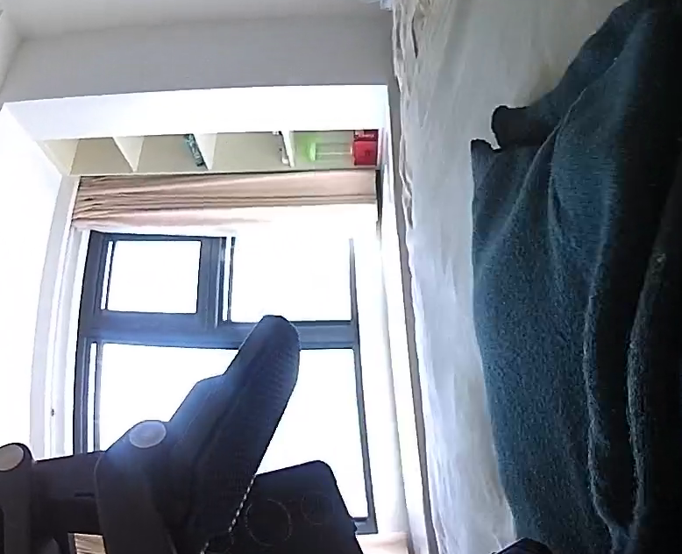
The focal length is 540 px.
Seen from the camera, the spot at (293, 451) lies at a depth of 2.5 meters.
Checking the spot at (437, 24) against the spot at (674, 69), the one with less depth is the spot at (674, 69).
Along the camera's viewing axis, the spot at (52, 270) is 2.5 meters out.
In this image, the depth of the spot at (186, 206) is roughly 2.6 meters.
The range from the camera to the spot at (349, 239) is 2.7 meters.
The spot at (331, 372) has a depth from the camera of 2.6 meters.
